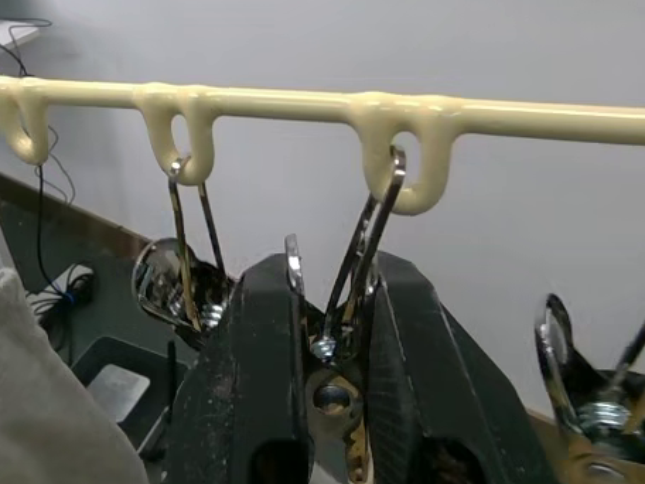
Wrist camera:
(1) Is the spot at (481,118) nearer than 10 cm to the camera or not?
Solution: Yes
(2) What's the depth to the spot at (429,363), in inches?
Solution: The camera is 2.8 in from the spot at (429,363).
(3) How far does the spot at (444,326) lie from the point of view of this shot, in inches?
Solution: Approximately 3.1 in.
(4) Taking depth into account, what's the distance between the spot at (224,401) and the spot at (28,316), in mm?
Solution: My estimate is 147 mm.
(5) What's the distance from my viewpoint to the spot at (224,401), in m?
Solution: Looks like 0.065 m.
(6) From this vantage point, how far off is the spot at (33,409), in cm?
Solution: Depth: 18.7 cm.
